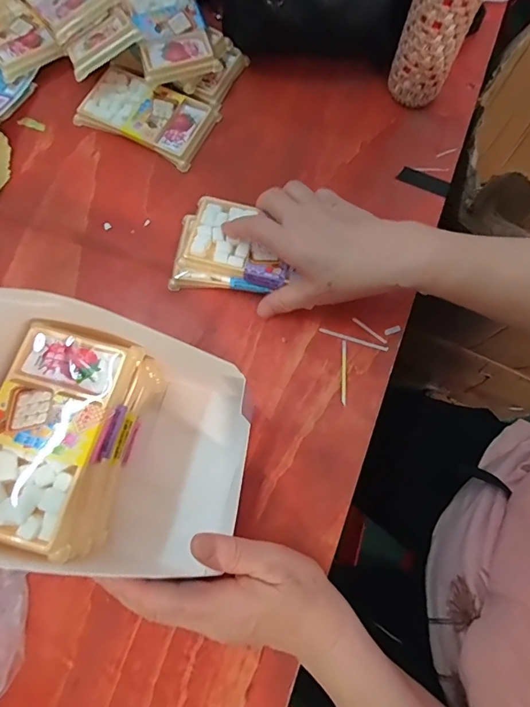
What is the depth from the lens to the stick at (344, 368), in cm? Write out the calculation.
Opposite edges: (344, 339), (343, 406)
Actual span across the view ≈ 6.0 cm
Apparent span = √((344 - 343)² + (406 - 339)²) = 67 px
Focal length ≈ 430 px
Distance = focal length × actual span / apparent span = 430 × 6.0 / 67 = 38.5 cm
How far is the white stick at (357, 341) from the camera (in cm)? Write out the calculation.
Opposite edges: (318, 329), (388, 350)
Actual span across the view ≈ 6.7 cm
Apparent span = √((388 - 318)² + (350 - 329)²) = 73 px
Distance = focal length × actual span / apparent span = 430 × 6.7 / 73 = 39.5 cm
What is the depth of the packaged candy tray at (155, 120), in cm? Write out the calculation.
Opposite edges: (89, 91), (203, 142)
Actual span across the view ≈ 13.2 cm
Apparent span = √((203 - 89)² + (142 - 91)²) = 125 px
Distance = focal length × actual span / apparent span = 430 × 13.2 / 125 = 45.4 cm
